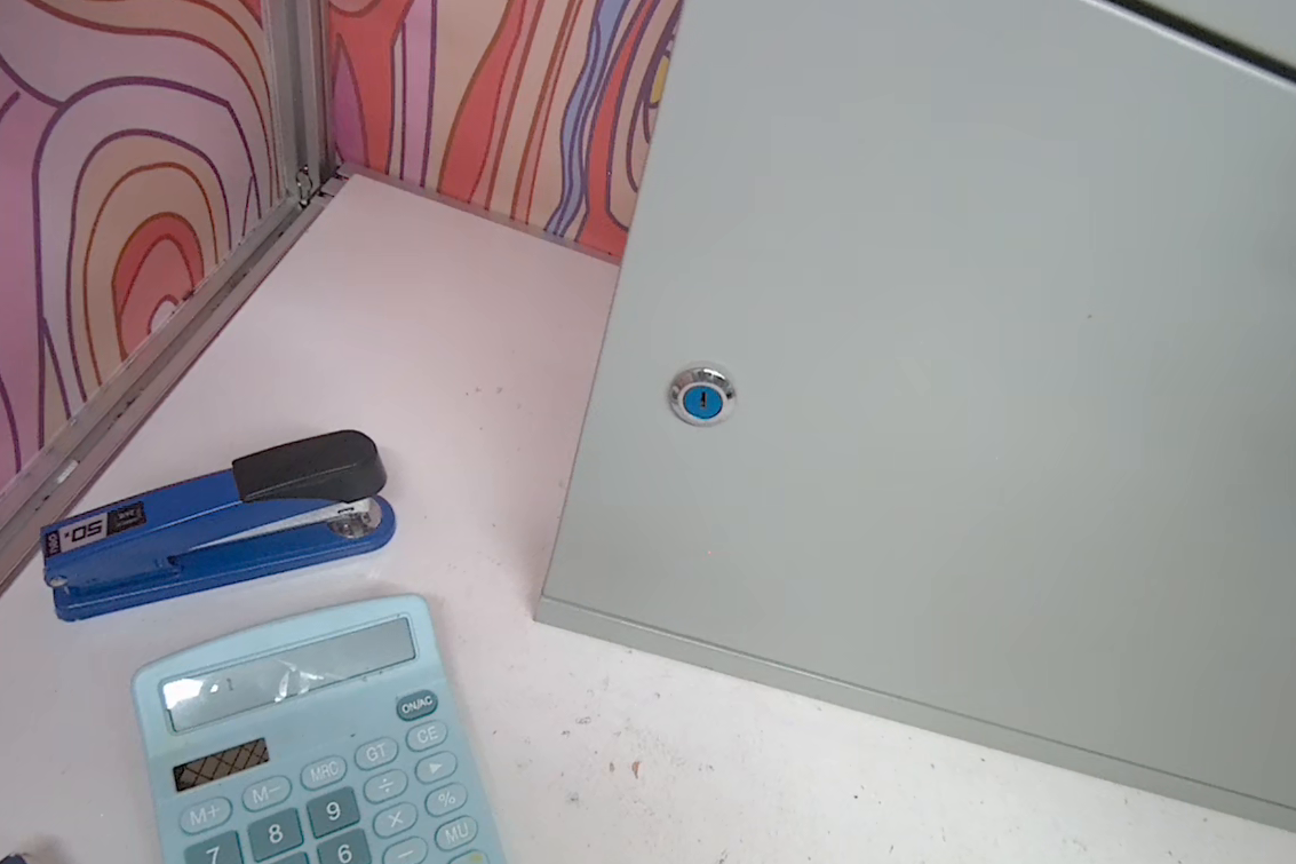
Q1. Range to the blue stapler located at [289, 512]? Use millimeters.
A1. 377 millimeters

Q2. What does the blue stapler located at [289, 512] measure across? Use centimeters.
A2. 5.3 centimeters

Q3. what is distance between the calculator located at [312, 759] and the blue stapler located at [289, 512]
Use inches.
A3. 4.6 inches

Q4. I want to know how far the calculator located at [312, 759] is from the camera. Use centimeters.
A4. 32.3 centimeters

